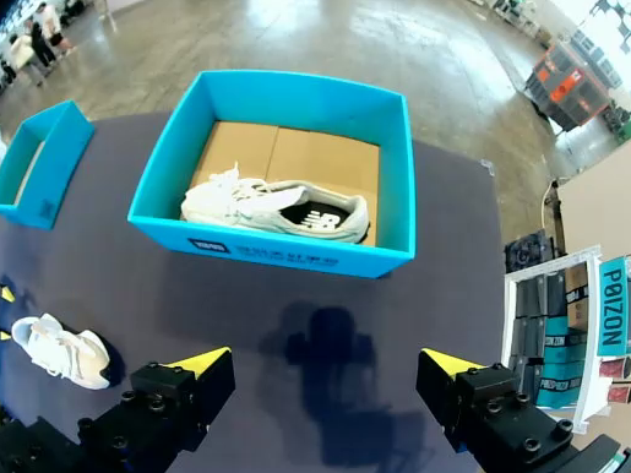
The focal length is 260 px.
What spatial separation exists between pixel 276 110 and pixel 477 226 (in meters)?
0.48

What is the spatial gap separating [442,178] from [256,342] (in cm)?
49.6

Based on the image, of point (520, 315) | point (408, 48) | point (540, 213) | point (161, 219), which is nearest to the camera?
point (161, 219)

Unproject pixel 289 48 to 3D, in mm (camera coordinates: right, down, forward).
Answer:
(-243, -1656, 1815)

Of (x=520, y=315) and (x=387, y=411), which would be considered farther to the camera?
(x=520, y=315)

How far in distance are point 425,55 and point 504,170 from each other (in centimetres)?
149.9

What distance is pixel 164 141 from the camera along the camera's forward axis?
0.32 metres

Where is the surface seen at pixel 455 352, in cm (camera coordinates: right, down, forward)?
(26.0, 21.1, 39.4)

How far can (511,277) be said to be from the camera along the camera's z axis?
1.17 metres

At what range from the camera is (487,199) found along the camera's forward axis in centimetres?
51.3

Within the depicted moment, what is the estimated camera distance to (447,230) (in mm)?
471

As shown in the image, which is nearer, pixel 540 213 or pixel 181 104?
pixel 181 104

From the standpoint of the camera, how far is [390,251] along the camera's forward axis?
0.30m

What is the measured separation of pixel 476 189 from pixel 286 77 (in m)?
0.47

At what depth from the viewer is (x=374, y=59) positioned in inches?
73.78

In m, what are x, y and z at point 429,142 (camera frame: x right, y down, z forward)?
(0.776, -0.666, 1.584)

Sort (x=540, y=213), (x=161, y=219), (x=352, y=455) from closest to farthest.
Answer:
1. (x=161, y=219)
2. (x=352, y=455)
3. (x=540, y=213)

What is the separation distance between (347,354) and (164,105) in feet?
6.52

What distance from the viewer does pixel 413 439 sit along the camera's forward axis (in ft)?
1.09

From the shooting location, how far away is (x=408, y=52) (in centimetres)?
202.7

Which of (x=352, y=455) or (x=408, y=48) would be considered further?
(x=408, y=48)

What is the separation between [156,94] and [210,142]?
5.793ft

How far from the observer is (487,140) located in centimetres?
171.5
